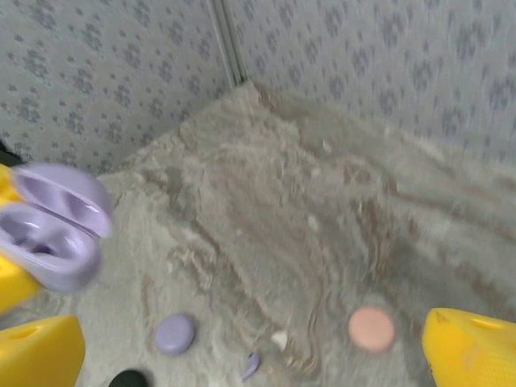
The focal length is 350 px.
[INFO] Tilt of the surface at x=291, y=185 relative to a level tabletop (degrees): 0
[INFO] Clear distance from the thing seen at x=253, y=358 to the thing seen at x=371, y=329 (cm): 10.4
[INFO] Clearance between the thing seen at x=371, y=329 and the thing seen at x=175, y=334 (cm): 18.4
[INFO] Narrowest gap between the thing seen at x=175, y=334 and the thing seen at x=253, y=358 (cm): 7.2
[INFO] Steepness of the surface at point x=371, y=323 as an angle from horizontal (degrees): 3
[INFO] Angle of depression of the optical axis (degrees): 44
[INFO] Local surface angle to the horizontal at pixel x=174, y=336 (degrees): 7
